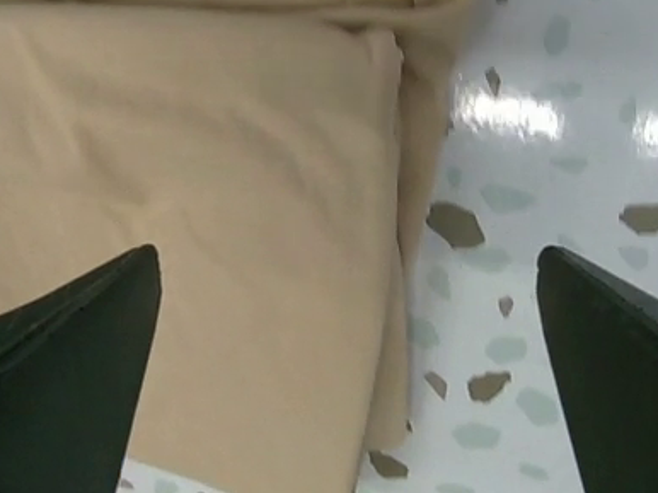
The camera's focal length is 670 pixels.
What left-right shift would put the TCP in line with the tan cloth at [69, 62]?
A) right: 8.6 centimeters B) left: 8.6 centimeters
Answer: B
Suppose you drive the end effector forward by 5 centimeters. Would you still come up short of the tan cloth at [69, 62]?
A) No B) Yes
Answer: B
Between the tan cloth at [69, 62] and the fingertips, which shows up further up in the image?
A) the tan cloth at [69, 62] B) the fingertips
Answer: A
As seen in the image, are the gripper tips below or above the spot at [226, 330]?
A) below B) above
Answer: B
